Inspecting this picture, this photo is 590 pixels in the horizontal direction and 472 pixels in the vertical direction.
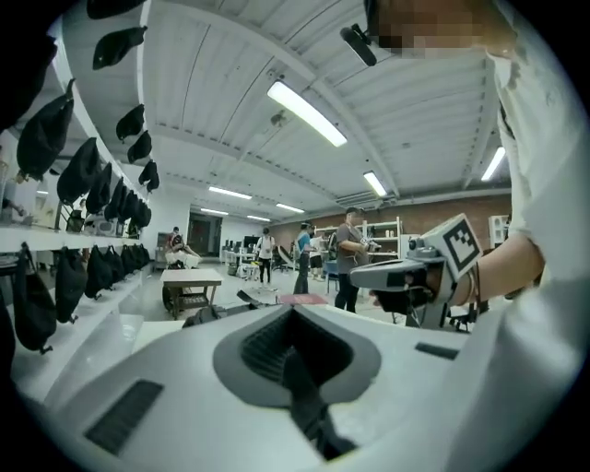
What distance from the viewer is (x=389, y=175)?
247.7cm

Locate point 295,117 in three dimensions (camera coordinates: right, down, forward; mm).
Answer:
(24, -1690, 1636)

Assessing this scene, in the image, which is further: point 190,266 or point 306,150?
point 306,150

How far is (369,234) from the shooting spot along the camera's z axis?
3.801 meters

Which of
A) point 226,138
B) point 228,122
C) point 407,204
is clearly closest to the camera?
point 228,122

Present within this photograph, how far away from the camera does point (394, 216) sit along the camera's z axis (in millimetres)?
3599

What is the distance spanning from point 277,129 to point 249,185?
7.542 ft

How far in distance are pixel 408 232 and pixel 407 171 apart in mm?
1720

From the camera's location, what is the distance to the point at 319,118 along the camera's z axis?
1294mm

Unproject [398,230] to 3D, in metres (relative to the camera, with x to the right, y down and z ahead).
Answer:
(2.717, -0.141, 3.101)

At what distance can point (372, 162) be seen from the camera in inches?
92.67

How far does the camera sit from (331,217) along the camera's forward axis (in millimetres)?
4632

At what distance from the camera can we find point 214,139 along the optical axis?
2006 millimetres

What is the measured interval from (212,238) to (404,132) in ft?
20.911

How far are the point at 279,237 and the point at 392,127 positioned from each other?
4894 millimetres

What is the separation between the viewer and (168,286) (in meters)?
1.054

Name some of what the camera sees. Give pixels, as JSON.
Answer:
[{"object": "black strap", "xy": [309, 407]}]

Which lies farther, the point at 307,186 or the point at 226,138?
the point at 307,186
